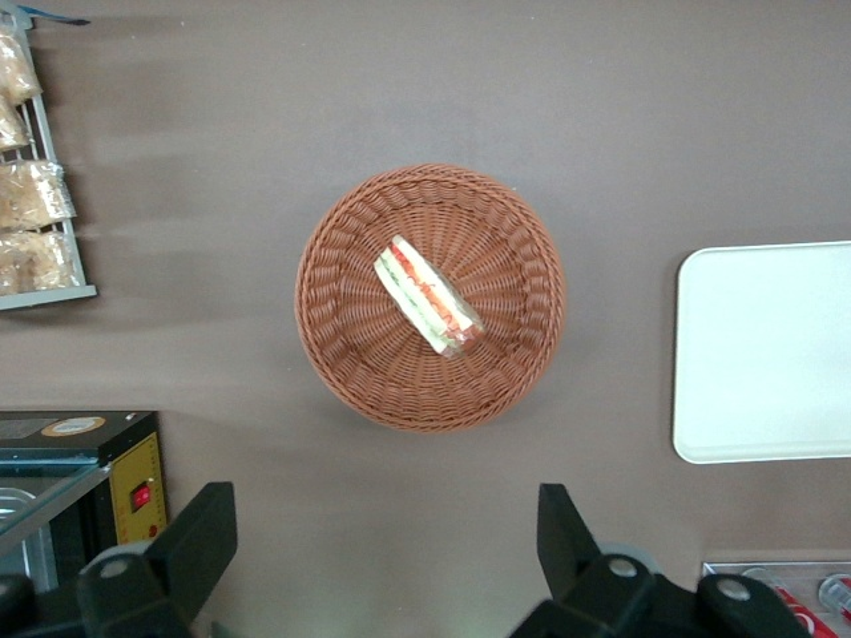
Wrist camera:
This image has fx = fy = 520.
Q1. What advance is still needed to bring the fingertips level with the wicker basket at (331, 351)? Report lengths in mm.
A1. Estimated 427 millimetres.

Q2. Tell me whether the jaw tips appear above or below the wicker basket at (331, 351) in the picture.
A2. In the picture, the jaw tips are below the wicker basket at (331, 351).

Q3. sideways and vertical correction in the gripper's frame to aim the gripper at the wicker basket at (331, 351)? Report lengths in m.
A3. It's 0.097 metres to the left and 0.048 metres down.

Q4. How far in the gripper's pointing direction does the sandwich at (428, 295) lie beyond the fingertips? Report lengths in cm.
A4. Roughly 35.7 centimetres.

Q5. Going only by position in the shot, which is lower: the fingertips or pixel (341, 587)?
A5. Pixel (341, 587) is lower in the shot.

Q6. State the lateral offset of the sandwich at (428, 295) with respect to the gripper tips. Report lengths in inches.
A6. Something like 0.5 inches to the right.

